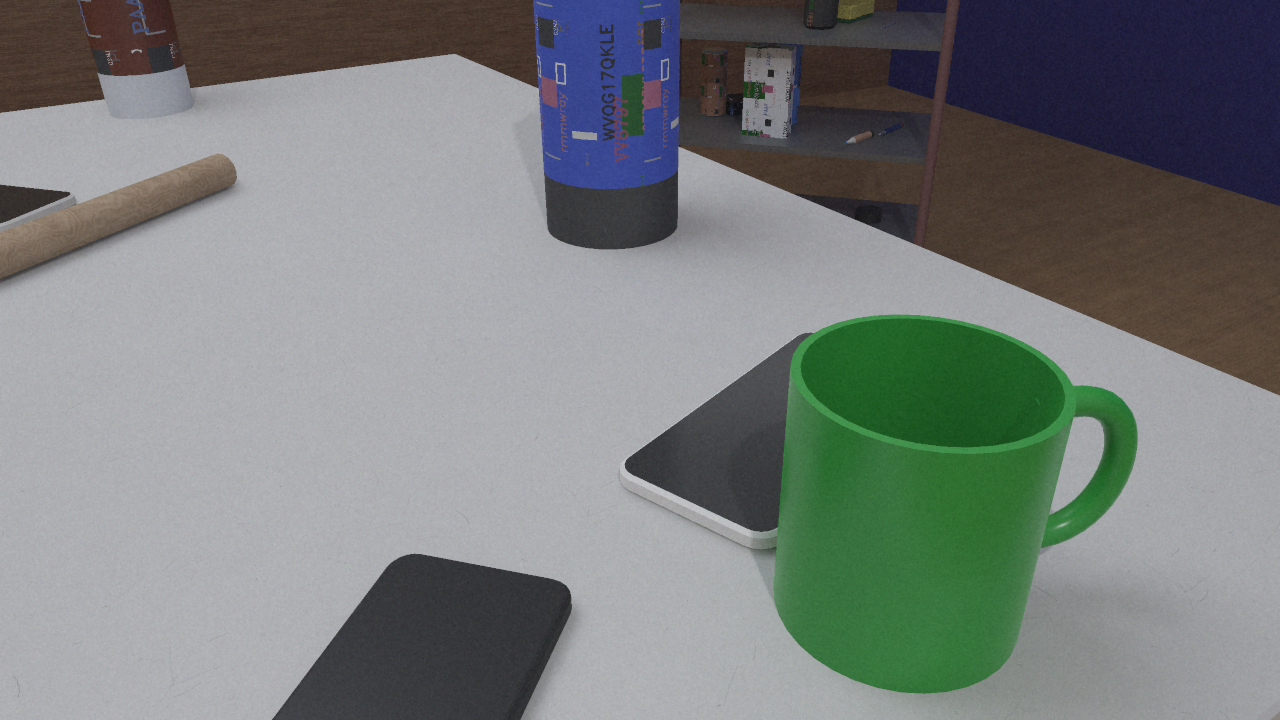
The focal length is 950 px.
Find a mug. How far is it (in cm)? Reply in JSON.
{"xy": [924, 520], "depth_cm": 25.9}
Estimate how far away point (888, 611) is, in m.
0.278
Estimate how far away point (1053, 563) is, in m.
0.342
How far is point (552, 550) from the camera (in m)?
0.351
